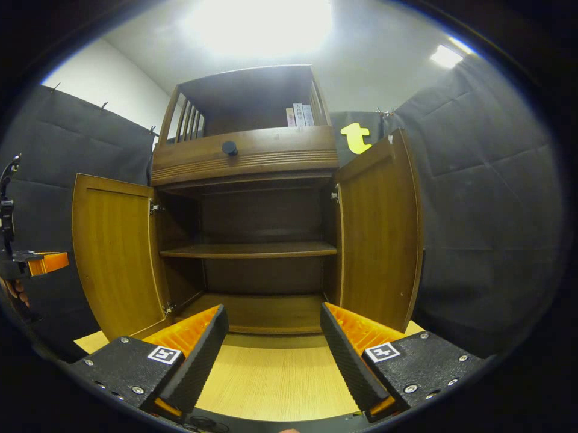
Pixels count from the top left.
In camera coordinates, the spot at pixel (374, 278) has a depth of 12.7 inches.
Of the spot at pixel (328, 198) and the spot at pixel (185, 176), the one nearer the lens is the spot at pixel (185, 176).
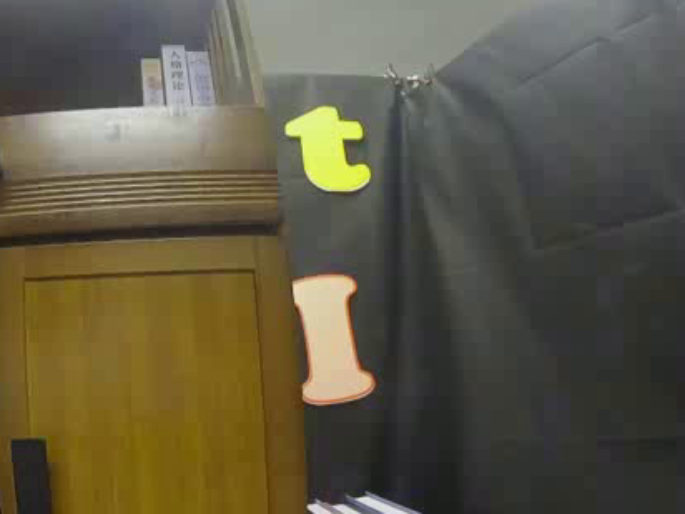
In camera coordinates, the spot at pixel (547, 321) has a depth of 36.0 inches.
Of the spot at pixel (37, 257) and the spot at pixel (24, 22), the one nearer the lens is the spot at pixel (37, 257).
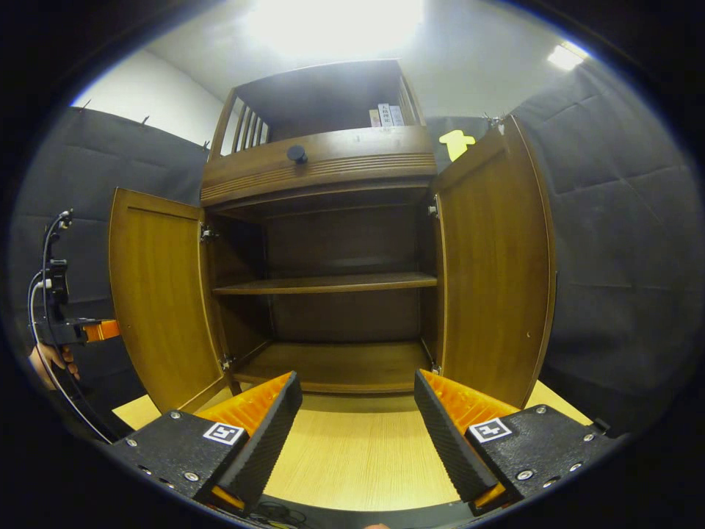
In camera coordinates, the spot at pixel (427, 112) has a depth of 43.7 inches.
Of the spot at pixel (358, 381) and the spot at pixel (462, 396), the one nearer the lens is the spot at pixel (462, 396).
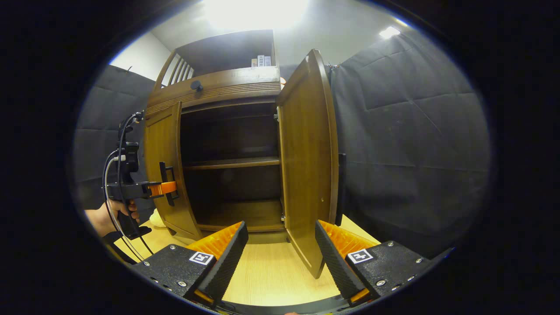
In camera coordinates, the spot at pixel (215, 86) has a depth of 14.8 inches.
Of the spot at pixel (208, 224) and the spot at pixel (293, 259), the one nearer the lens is the spot at pixel (293, 259).
